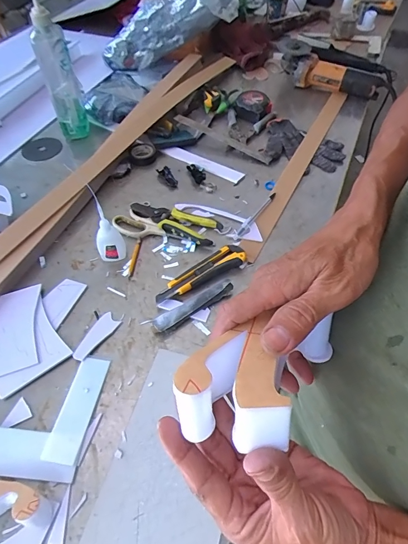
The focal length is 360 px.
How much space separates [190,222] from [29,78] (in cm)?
63.8

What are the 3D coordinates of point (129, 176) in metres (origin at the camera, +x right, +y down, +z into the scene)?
(-0.158, -0.200, 0.753)

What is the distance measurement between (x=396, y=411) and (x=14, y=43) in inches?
58.72

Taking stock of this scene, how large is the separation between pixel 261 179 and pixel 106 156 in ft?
1.058

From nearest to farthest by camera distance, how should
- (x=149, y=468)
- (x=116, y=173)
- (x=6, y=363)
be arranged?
1. (x=149, y=468)
2. (x=6, y=363)
3. (x=116, y=173)

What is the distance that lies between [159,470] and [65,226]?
0.442m

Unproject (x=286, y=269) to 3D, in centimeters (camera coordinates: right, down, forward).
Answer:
(5.7, -0.2, 24.5)

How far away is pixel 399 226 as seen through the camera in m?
0.285

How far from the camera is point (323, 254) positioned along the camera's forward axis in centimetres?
24.3

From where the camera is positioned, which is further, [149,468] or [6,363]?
[6,363]

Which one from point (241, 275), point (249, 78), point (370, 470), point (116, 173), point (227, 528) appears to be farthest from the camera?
point (249, 78)

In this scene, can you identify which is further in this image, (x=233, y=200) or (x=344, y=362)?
(x=233, y=200)

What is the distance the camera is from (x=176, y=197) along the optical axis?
708 millimetres

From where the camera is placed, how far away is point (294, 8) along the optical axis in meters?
1.237

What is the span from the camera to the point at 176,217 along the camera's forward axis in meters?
0.664

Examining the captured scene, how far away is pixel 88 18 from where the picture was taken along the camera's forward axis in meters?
1.190

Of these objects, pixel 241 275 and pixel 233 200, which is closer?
pixel 241 275

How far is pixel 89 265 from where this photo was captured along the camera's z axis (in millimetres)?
604

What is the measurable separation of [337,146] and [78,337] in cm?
67.7

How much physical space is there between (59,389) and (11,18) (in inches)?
87.38

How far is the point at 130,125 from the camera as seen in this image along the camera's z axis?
0.794 m

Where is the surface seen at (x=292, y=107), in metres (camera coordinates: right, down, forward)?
(0.240, -0.447, 0.973)

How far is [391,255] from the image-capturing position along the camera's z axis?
277 mm
